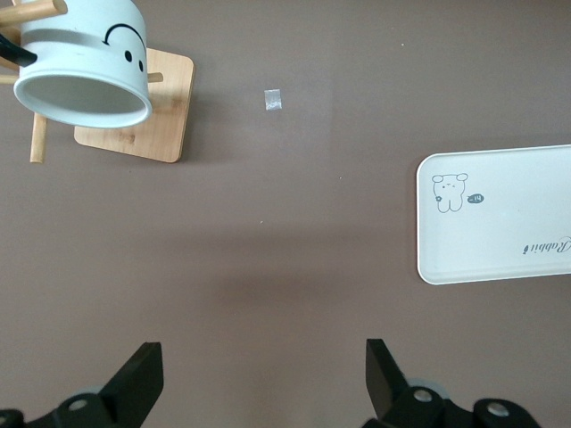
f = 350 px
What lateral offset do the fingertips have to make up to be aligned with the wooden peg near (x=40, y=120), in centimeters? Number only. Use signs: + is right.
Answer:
-20.6
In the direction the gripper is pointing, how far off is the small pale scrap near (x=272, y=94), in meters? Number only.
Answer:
0.390
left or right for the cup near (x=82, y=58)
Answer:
left
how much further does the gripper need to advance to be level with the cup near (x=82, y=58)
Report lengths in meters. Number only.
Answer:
0.091
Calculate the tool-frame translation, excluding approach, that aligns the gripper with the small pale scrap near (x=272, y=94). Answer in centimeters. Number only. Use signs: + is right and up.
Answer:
-1.5, 22.0
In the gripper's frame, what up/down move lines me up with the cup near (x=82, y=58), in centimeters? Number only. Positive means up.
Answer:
16.7
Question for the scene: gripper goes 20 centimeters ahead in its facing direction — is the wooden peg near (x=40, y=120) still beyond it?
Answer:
Nope.
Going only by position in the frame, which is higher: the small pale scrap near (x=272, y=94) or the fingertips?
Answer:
The small pale scrap near (x=272, y=94).
